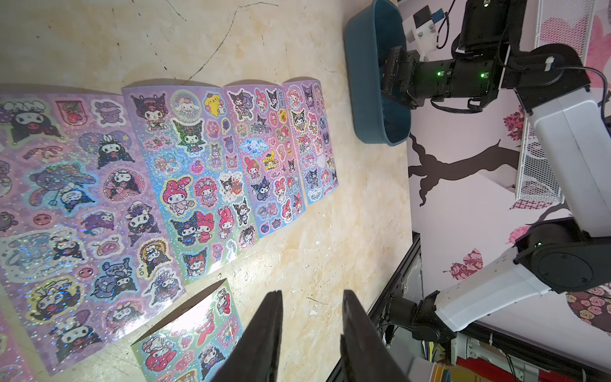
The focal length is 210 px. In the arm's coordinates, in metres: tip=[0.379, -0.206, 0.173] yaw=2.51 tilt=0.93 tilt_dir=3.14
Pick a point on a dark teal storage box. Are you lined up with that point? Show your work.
Dark teal storage box: at (367, 83)
Where the gripper would land if lowered straight down: (186, 244)
Offset right in the image ≈ 0.272 m
Offset up in the image ≈ 0.219 m
Image right, in the arm's axes = (cos(yaw), sin(yaw)) = (cos(2.51), sin(2.51)) = (-0.807, 0.590)
Image up, in the arm's axes = (-sin(yaw), cos(yaw)) = (-0.590, -0.807)
Move = offset right * image right + offset up * image up = 0.272 * (-0.807, 0.590) + 0.219 * (-0.590, -0.807) = (-0.349, -0.016) m
Goal = tip + move = (0.379, -0.206) + (-0.349, -0.016) = (0.030, -0.222) m
Length of the move = sqrt((-0.349)^2 + (-0.016)^2) = 0.349 m
Lined up (within 0.02 m)? 0.349 >= 0.02, so no
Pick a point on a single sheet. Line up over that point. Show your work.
Single sheet: at (188, 337)
Where the gripper would land if lowered straight down: (186, 244)
Offset right in the image ≈ 0.003 m
Offset up in the image ≈ -0.083 m
Image right, in the arm's axes = (cos(yaw), sin(yaw)) = (cos(2.51), sin(2.51)) = (-0.807, 0.590)
Image up, in the arm's axes = (-sin(yaw), cos(yaw)) = (-0.590, -0.807)
Move = offset right * image right + offset up * image up = 0.003 * (-0.807, 0.590) + (-0.083) * (-0.590, -0.807) = (0.047, 0.069) m
Goal = tip + move = (0.379, -0.206) + (0.047, 0.069) = (0.426, -0.137) m
Length of the move = sqrt(0.047^2 + 0.069^2) = 0.083 m
Lined up before moving (within 0.02 m)? 0.083 >= 0.02, so no
